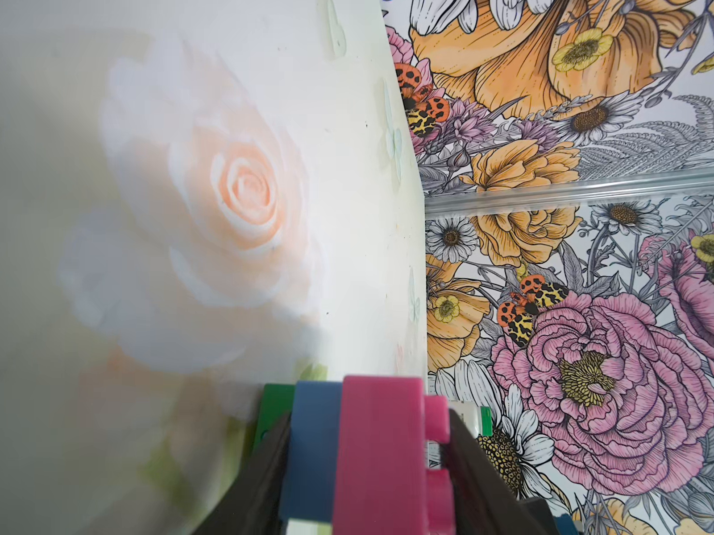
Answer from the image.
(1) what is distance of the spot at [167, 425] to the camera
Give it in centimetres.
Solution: approx. 7.6 centimetres
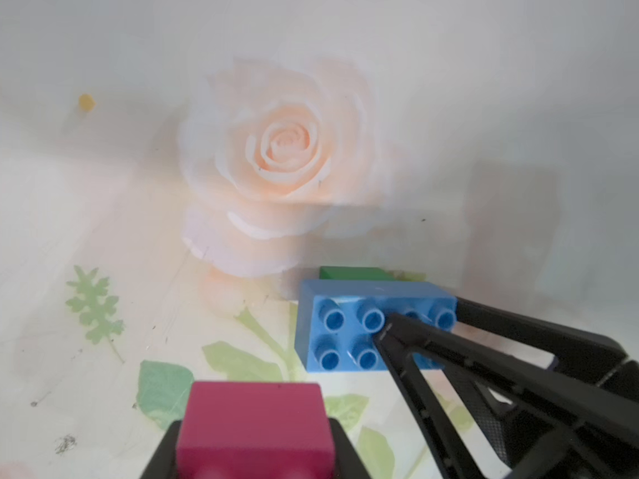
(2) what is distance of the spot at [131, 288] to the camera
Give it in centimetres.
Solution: approx. 16.3 centimetres
